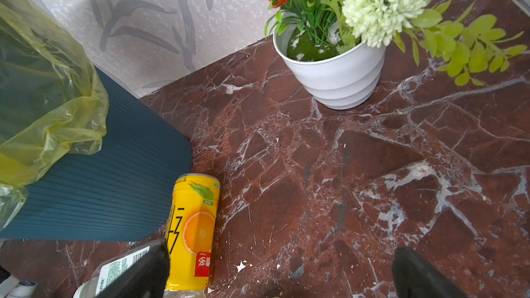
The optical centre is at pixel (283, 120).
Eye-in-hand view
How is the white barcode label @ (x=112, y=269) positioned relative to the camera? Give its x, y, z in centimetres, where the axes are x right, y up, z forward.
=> [-23.3, -18.8, 31.8]
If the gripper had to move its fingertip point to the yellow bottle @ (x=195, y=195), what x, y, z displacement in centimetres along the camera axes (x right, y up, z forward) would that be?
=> [-10.7, -3.4, 20.3]
